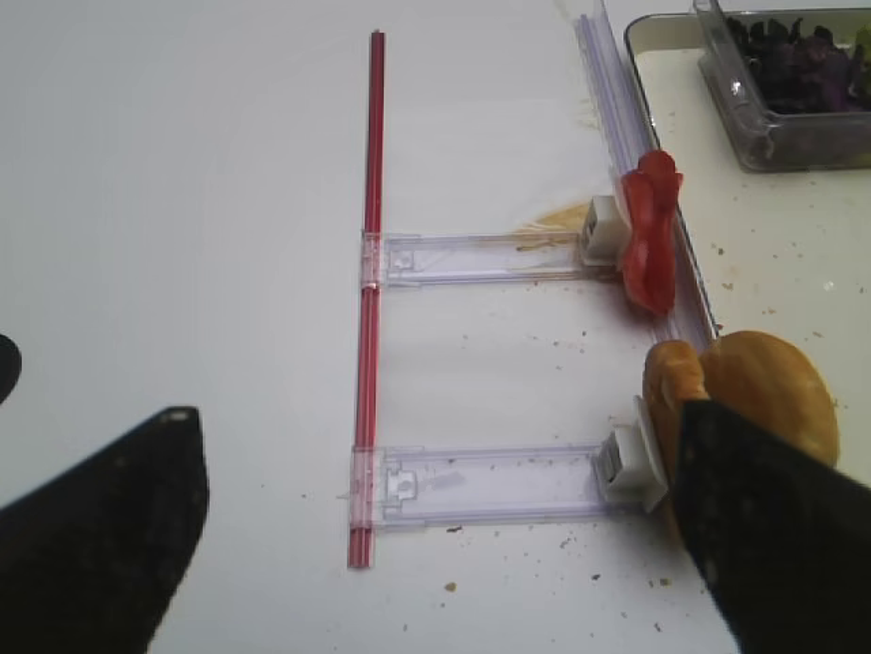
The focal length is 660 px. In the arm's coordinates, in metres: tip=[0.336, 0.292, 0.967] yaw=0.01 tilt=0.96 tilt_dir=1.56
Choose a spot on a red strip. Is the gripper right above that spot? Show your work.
Red strip: pixel (370, 300)
Where the gripper would land: (425, 624)
Error right in the image: about -0.031 m
Error up in the image: about 0.171 m
Image right, in the arm's axes = (cos(yaw), sin(yaw)) = (cos(0.01), sin(0.01)) = (1.000, 0.010)
Image up, in the arm's axes = (-sin(yaw), cos(yaw)) = (-0.010, 1.000)
Move = error right * image right + error up * image up = -0.031 * (1.000, 0.010) + 0.171 * (-0.010, 1.000) = (-0.033, 0.171) m
Goal = tip + move = (0.336, 0.292) + (-0.033, 0.171) = (0.303, 0.463) m
Distance to move = sqrt((-0.033)^2 + 0.171^2) = 0.174 m
Lined up (within 0.02 m)? 0.174 >= 0.02, so no
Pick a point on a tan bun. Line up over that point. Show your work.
Tan bun: pixel (760, 375)
Where the gripper would land: (425, 624)
Error right in the image: about 0.134 m
Error up in the image: about 0.078 m
Image right, in the arm's axes = (cos(yaw), sin(yaw)) = (cos(0.01), sin(0.01)) = (1.000, 0.010)
Image up, in the arm's axes = (-sin(yaw), cos(yaw)) = (-0.010, 1.000)
Move = error right * image right + error up * image up = 0.134 * (1.000, 0.010) + 0.078 * (-0.010, 1.000) = (0.133, 0.079) m
Goal = tip + move = (0.336, 0.292) + (0.133, 0.079) = (0.469, 0.371) m
Distance to move = sqrt(0.133^2 + 0.079^2) = 0.155 m
Lined up already (within 0.02 m)? 0.155 >= 0.02, so no
